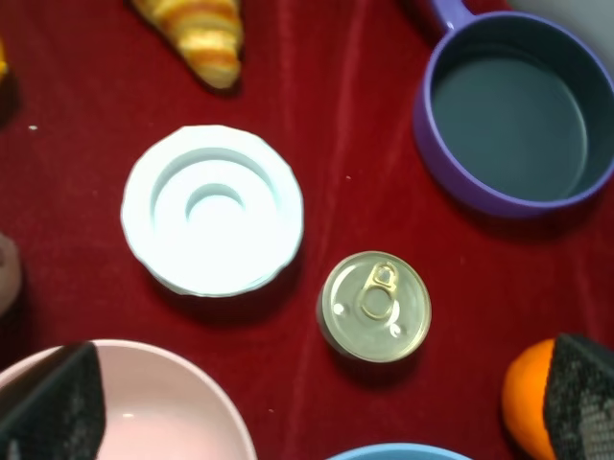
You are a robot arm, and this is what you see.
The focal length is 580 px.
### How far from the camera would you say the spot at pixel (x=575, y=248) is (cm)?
From the viewpoint of this photo, the spot at pixel (x=575, y=248) is 42.4 cm away.

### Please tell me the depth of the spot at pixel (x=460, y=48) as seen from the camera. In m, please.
The depth of the spot at pixel (x=460, y=48) is 0.435 m.

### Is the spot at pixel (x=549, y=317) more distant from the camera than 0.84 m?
No.

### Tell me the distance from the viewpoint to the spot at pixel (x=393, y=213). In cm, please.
The range from the camera to the spot at pixel (x=393, y=213) is 40.3 cm.

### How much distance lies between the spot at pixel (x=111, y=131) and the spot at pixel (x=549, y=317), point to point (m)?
Measured in 3D, the distance from the spot at pixel (x=111, y=131) to the spot at pixel (x=549, y=317) is 0.320 m.

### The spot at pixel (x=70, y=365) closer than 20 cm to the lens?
Yes.

